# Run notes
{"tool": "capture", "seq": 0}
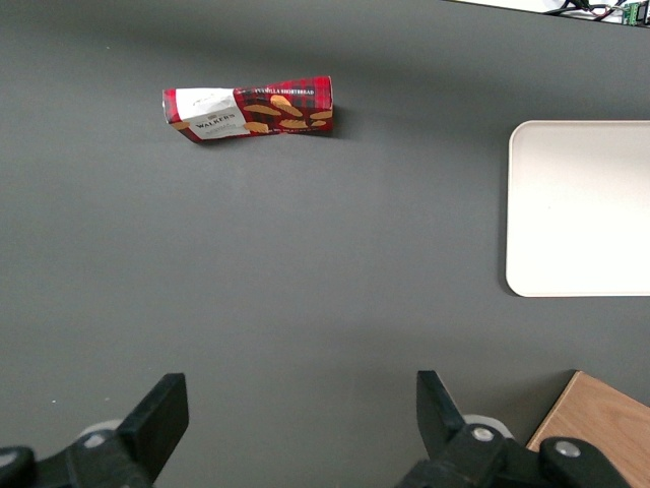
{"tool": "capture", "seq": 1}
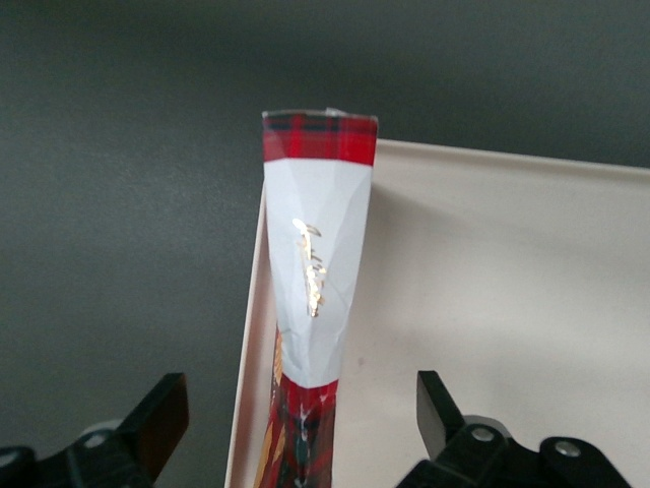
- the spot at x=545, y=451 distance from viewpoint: 9.5 cm
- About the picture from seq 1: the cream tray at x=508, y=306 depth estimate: 23.1 cm
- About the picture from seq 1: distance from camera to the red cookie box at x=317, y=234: 12.9 cm
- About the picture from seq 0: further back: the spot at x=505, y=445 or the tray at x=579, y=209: the tray at x=579, y=209
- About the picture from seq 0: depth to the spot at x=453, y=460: 9.2 cm
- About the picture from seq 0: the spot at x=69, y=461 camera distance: 9.7 cm
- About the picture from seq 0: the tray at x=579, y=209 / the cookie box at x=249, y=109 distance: 51.0 cm
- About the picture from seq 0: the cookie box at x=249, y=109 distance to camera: 51.3 cm
